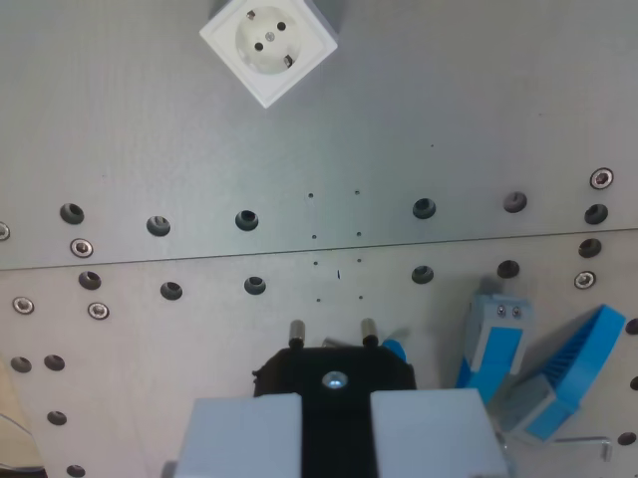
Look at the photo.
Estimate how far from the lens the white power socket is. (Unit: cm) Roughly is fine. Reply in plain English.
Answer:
It's about 38 centimeters away.
